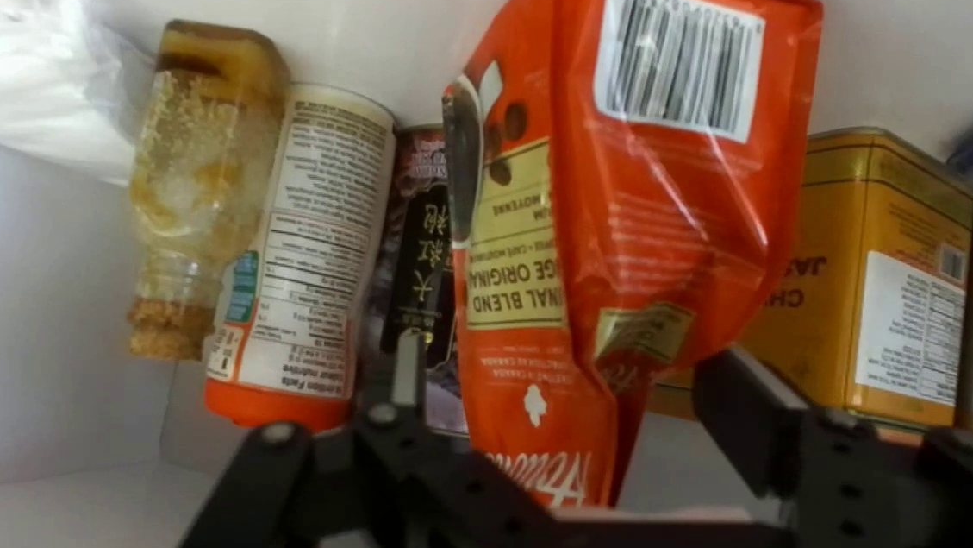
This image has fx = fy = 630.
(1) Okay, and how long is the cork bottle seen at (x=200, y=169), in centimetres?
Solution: 12.0 centimetres.
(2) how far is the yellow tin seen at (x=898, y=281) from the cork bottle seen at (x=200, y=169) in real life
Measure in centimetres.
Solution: 24.6 centimetres.
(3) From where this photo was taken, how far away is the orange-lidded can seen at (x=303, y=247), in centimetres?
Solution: 25.7 centimetres.
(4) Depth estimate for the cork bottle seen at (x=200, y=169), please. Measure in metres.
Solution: 0.223 metres.
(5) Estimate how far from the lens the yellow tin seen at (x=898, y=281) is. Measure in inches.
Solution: 8.6 inches.
